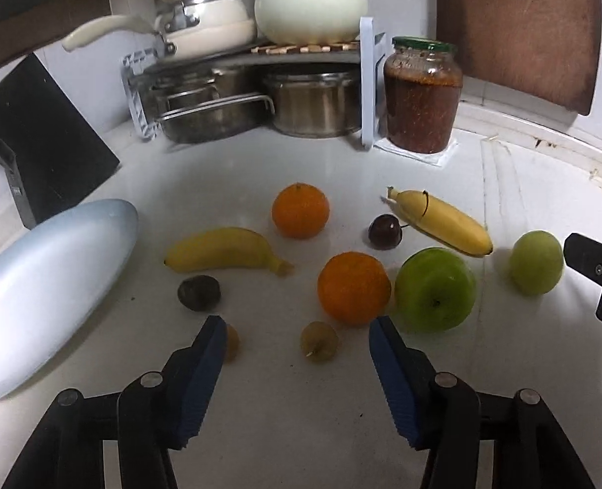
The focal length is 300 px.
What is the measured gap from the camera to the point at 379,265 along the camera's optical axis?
0.185 metres

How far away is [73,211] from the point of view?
0.288 m

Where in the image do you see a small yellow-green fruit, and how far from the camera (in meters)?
[319,340], 0.166 meters

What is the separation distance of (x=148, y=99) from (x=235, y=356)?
0.468m

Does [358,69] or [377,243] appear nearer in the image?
[377,243]

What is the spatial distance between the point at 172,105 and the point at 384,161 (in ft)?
1.038

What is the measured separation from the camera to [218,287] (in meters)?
0.207

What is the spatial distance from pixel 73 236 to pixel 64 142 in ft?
0.461

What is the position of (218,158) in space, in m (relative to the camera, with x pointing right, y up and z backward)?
(-0.112, 0.117, -0.391)

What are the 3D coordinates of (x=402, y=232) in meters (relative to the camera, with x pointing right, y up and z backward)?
(0.088, 0.010, -0.253)

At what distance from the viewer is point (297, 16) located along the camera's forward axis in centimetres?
30.0

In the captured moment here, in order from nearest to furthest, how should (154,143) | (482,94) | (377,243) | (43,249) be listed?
1. (377,243)
2. (43,249)
3. (482,94)
4. (154,143)

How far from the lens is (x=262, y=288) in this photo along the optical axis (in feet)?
0.719

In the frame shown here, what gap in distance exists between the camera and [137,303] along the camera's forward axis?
214 mm

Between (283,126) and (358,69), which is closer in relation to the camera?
(358,69)

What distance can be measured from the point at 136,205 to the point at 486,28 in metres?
0.533

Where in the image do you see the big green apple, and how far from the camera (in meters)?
(436, 290), 0.156 meters

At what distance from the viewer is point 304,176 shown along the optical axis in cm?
33.5

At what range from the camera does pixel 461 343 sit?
6.69 inches
